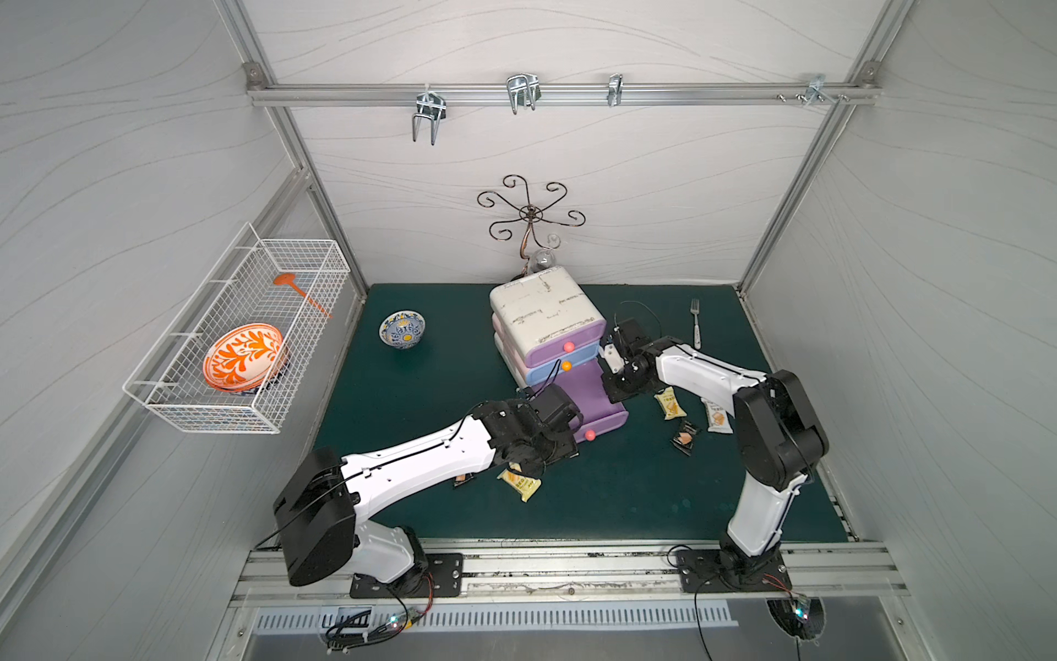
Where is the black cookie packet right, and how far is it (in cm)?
(684, 440), 90.9 cm
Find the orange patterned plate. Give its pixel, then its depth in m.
(248, 356), 0.652 m
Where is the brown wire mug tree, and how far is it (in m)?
(534, 217), 0.943 m
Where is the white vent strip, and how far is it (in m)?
(435, 617), 0.709 m
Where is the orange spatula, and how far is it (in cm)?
(286, 278), 79.4 cm
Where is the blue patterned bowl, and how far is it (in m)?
(401, 329), 1.103 m
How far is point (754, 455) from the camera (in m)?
0.52
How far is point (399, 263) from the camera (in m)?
1.18
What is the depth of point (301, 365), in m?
0.66
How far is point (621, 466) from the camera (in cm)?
89.9
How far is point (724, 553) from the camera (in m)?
0.68
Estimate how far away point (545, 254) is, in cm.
95.3
